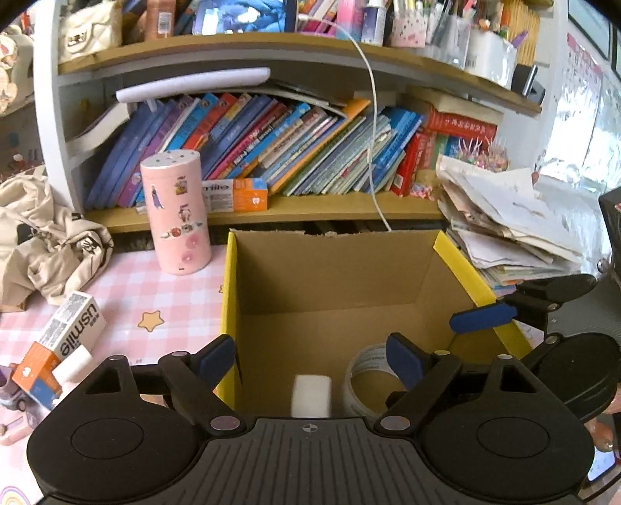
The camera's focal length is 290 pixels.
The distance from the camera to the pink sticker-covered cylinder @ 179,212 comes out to 33.9 centimetres.
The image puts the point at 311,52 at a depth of 39.1 centimetres.
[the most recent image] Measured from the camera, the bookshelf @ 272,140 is 46.4 centimetres away.
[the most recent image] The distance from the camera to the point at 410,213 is 54.2 centimetres.
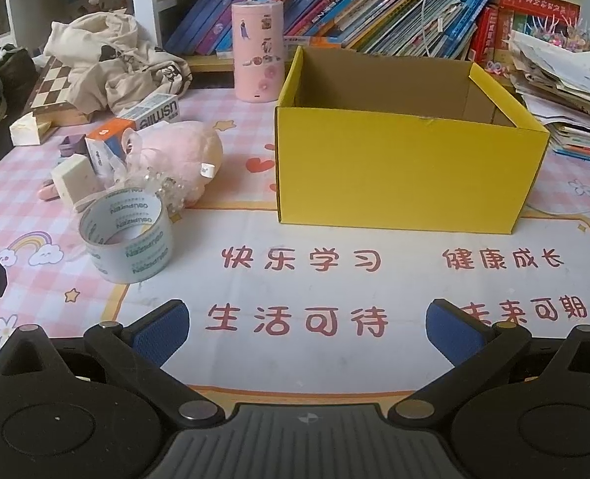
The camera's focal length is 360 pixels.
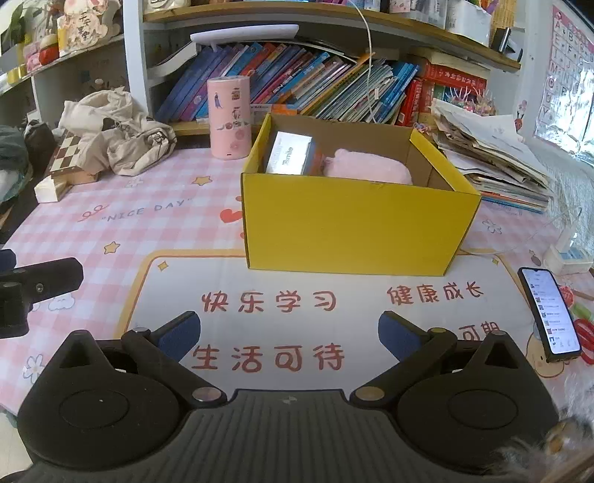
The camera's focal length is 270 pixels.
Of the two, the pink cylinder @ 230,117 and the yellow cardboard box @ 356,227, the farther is the pink cylinder.
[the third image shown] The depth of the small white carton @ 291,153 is 28.0 centimetres.
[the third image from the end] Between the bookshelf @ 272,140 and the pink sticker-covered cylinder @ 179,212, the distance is 22.0 centimetres.
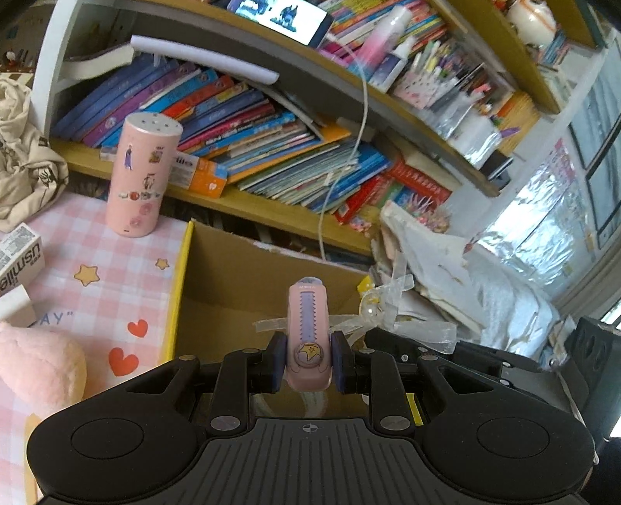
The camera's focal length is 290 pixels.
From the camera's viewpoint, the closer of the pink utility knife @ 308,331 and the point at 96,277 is the pink utility knife @ 308,331.
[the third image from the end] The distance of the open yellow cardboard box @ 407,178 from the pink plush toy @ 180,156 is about 21.1 centimetres.
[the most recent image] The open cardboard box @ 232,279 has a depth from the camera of 34.3 centimetres.
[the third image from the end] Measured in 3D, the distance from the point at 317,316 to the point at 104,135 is 32.8 centimetres.
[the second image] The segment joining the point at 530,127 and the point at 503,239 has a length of 11.7 centimetres.
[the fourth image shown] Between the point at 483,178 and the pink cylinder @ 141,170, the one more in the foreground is the pink cylinder @ 141,170.
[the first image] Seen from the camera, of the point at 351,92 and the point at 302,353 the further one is the point at 351,92.
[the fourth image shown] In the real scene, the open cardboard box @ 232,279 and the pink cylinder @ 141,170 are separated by 18.3 centimetres, point to point.
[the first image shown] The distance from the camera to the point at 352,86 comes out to 49.7 centimetres.
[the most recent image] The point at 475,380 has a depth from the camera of 7.5 centimetres.
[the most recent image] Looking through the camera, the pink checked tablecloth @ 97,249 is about 31.6 centimetres away.
